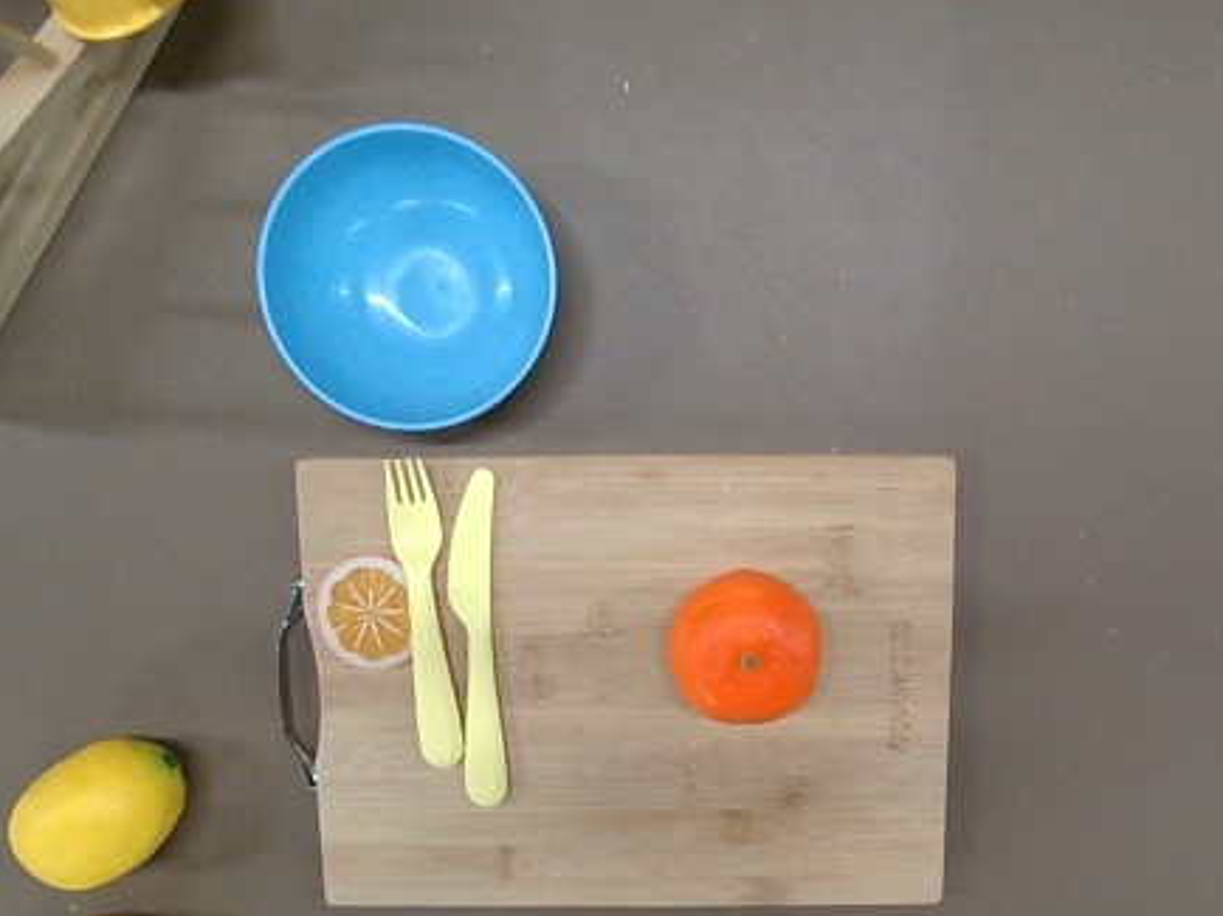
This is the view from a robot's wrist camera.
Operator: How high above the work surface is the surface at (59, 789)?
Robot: 0.047 m
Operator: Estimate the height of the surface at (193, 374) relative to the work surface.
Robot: 0.000 m
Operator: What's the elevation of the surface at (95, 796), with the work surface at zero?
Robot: 0.047 m
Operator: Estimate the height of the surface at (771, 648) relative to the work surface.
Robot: 0.072 m
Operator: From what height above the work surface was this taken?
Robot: 0.555 m
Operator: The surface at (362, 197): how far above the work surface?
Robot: 0.030 m
